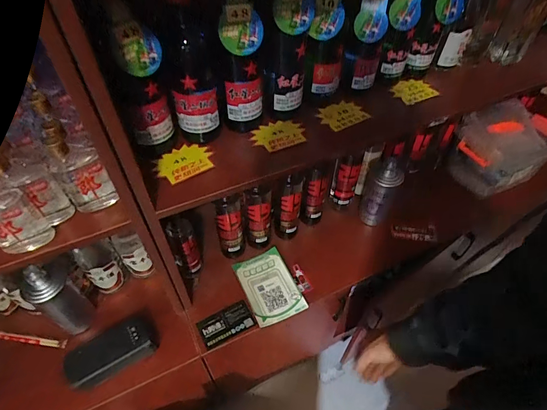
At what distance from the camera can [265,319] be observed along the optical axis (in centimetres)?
76.5

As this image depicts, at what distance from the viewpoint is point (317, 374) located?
4.092ft

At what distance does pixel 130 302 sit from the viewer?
834 millimetres

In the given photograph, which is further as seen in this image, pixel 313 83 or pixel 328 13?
pixel 313 83

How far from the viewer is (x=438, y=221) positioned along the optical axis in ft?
3.44

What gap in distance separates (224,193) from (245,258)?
13.55 inches

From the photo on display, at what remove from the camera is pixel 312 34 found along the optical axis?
0.57 metres

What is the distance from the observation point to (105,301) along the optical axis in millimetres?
807

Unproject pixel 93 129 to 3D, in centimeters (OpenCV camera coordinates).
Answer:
(-20.6, -8.6, 40.1)

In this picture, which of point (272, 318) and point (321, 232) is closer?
point (272, 318)

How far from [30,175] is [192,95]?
0.25m

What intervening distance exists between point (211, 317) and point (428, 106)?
2.212 feet

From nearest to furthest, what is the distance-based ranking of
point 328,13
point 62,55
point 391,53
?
point 62,55 < point 328,13 < point 391,53

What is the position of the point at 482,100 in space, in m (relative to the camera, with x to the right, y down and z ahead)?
(0.533, -0.266, 0.891)

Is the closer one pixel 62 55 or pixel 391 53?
pixel 62 55

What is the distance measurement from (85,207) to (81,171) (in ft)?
0.23

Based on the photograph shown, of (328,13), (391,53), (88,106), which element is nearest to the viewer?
(88,106)

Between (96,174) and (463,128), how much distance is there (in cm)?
90.2

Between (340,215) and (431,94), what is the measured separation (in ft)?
1.17

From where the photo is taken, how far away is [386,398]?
119.1cm

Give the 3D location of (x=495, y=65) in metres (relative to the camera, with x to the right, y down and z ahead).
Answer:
(0.534, -0.337, 0.842)

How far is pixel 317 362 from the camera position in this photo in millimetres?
1278

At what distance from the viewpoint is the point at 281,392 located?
47.56 inches
